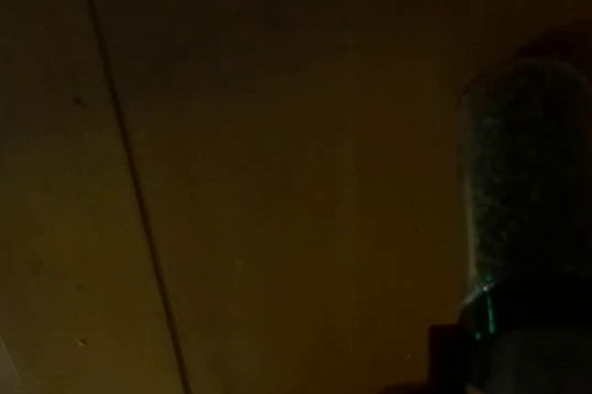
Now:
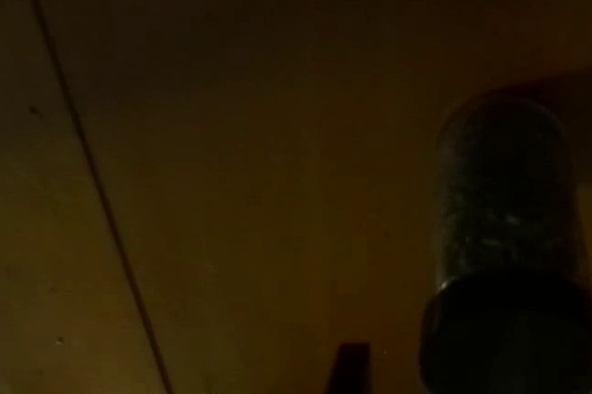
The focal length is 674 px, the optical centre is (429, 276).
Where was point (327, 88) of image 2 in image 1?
[367, 79]
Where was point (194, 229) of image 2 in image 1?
[226, 224]
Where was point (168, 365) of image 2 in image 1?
[190, 369]
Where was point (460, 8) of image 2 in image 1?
out of view
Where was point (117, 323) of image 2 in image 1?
[141, 324]
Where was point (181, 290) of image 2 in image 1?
[208, 289]
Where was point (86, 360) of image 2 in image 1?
[107, 364]
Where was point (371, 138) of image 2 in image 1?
[408, 130]
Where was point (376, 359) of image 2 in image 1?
[399, 363]
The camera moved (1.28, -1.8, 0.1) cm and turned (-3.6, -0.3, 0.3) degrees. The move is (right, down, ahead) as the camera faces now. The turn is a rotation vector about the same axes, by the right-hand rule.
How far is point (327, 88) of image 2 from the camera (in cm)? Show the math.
Match in image 1: (367, 79)
Lens distortion: small
Corrected for the turn = (367, 79) rotated by (3.6, 0.3, -0.3) degrees = (368, 33)
Disparity in y = 33 - 88 = -55 px
Pixels from centre = 33 - 276 = -243 px
Depth = (focal length * move down - pixels from centre * move ahead) / disparity = (674 * (-1.8) - (-243) * 0.1) / (-55) = (-1213.2 - (-24.3)) / (-55) = -1188.9 / (-55) = 21.6 cm
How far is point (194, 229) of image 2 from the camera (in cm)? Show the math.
Match in image 1: (226, 224)
Lens distortion: small
Corrected for the turn = (226, 224) rotated by (3.6, 0.3, -0.3) degrees = (228, 182)
Disparity in y = 182 - 229 = -47 px
Pixels from centre = 182 - 276 = -94 px
Depth = (focal length * move down - pixels from centre * move ahead) / disparity = (674 * (-1.8) - (-94) * 0.1) / (-47) = (-1213.2 - (-9.4)) / (-47) = -1203.8 / (-47) = 25.6 cm
